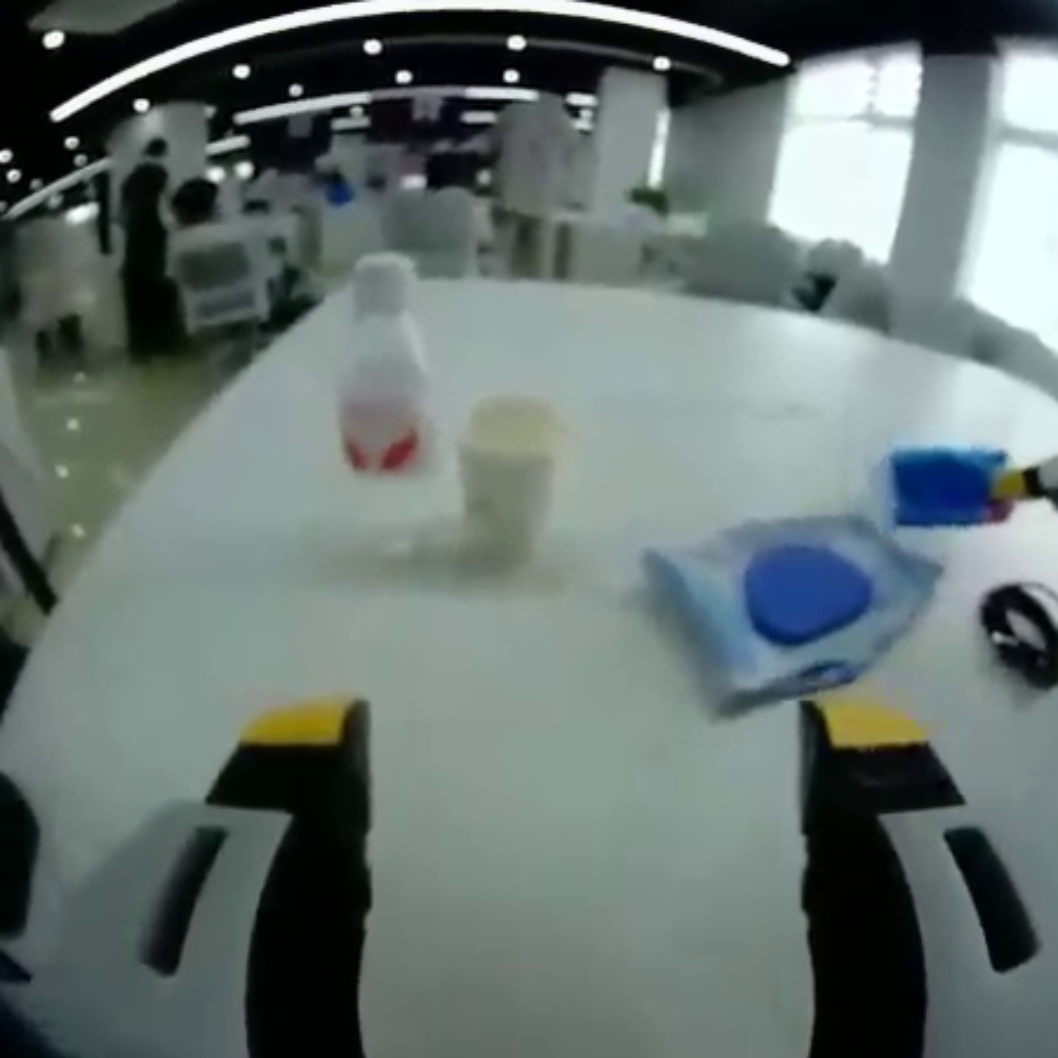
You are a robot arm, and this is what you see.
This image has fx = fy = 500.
Tell me if the paper cup at [506, 447] would slide into a 12 centimeters opening without touching the sides.
Options: Yes | No
Yes
Estimate the real-world distance between the paper cup at [506, 447] and the blue disc at [805, 593].
Options: 41.8 centimeters | 20.5 centimeters | 10.1 centimeters
20.5 centimeters
